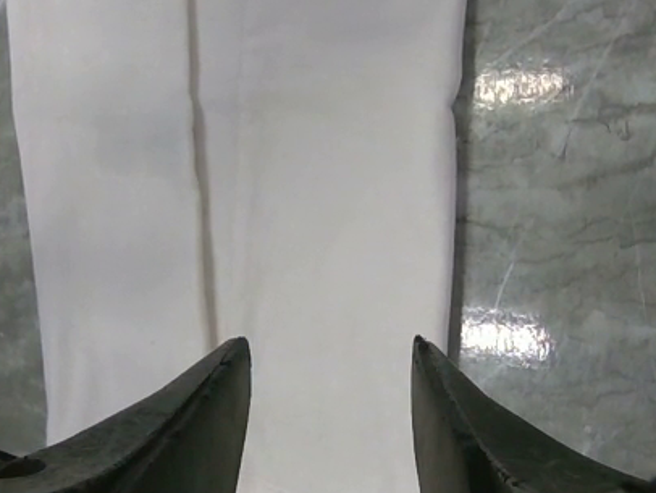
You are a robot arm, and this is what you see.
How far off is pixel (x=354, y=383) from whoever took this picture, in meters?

0.267 meters

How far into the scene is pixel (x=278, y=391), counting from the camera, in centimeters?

28.8 centimeters

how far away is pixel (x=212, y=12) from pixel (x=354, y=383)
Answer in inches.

6.9 inches

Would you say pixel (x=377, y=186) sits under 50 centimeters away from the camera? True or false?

True

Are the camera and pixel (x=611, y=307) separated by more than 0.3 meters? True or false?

False

